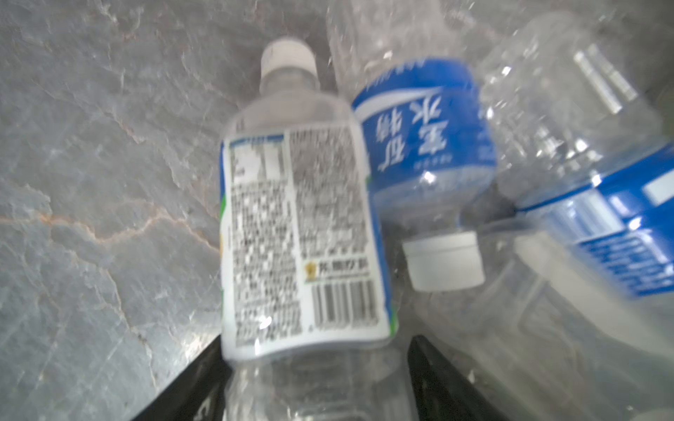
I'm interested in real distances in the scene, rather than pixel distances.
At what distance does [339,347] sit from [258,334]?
0.025 m

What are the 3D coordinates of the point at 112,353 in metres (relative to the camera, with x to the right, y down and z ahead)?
(-0.111, 0.071, 0.125)

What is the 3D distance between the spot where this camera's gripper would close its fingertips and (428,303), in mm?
75

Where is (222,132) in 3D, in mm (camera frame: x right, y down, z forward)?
(-66, -48, 156)

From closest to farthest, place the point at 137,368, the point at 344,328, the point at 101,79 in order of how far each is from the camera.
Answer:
the point at 344,328
the point at 137,368
the point at 101,79

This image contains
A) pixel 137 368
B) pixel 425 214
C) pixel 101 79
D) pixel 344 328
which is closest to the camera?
pixel 344 328

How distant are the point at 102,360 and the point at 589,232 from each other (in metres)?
0.242

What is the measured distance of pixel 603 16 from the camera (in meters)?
0.190

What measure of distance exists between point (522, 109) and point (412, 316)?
0.368 feet

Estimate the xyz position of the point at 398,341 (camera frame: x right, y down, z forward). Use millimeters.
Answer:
(43, 68, 131)

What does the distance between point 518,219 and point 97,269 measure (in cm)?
24.5

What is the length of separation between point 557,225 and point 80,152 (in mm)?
271

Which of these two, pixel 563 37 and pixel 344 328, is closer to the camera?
pixel 344 328

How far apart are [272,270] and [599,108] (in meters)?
0.148

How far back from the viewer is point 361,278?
76 mm

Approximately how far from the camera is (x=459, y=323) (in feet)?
0.440

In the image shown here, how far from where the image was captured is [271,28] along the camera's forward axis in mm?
176

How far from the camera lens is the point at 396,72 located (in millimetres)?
99

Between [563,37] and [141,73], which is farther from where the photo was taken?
[141,73]

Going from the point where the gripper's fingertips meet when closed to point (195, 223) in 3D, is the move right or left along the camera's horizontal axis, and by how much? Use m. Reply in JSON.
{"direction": "left", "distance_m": 0.075}

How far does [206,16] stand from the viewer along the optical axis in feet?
0.580

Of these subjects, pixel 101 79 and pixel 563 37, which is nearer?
pixel 563 37

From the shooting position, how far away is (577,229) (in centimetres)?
10.5

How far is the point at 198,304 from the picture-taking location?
0.132 m

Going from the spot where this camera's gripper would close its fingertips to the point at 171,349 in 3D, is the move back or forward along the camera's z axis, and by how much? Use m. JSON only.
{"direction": "forward", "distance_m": 0.032}

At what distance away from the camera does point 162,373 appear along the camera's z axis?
12.4 cm

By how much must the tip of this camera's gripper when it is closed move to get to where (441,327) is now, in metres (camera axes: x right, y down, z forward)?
(0.069, 0.012, 0.039)
